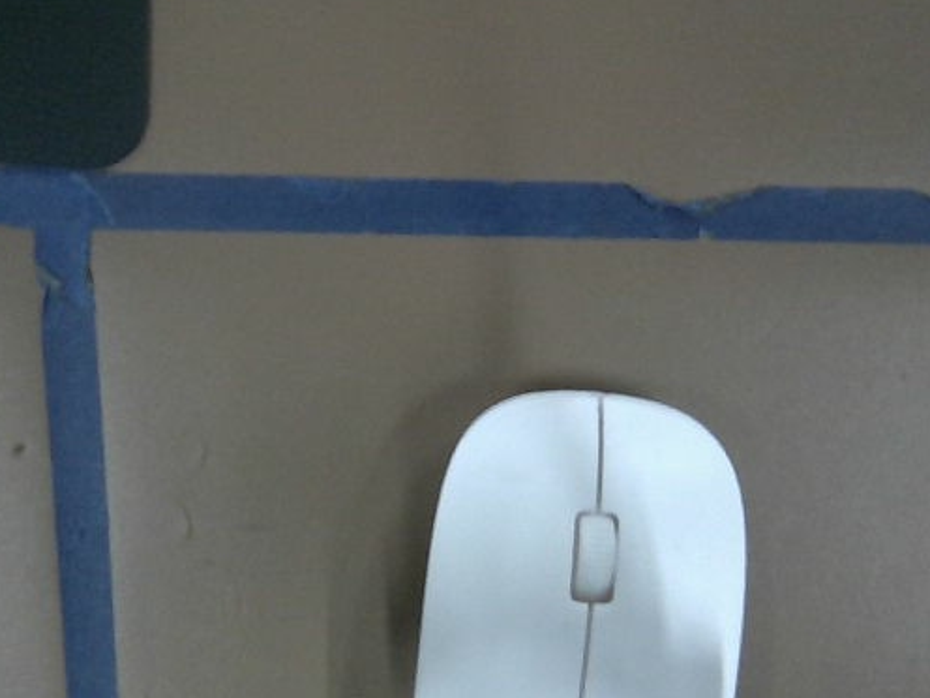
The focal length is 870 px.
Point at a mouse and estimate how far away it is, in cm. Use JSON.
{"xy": [576, 638], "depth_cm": 15.6}
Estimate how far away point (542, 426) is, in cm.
15.4
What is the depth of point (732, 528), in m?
0.157
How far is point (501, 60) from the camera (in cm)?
15.3
